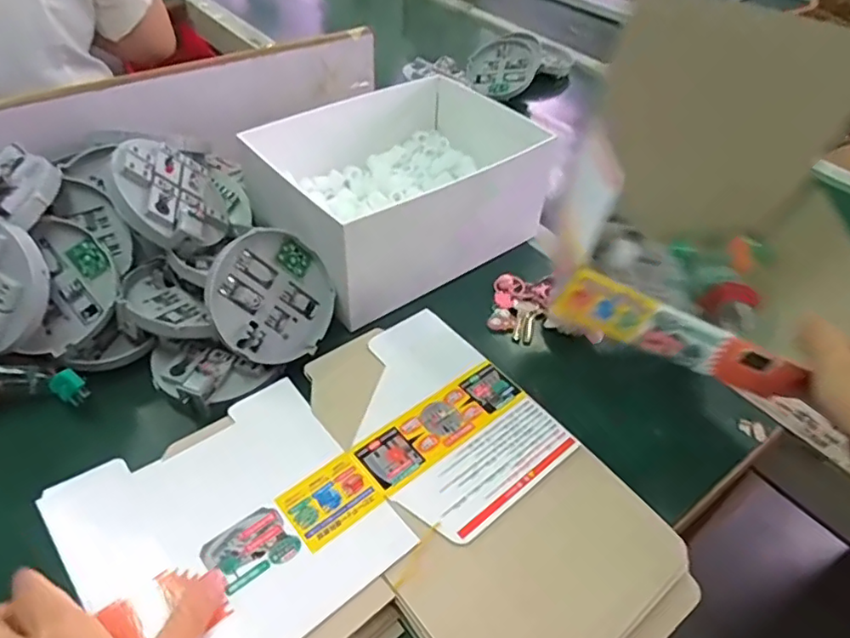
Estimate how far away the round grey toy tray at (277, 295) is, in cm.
46.7
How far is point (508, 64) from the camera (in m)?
0.887
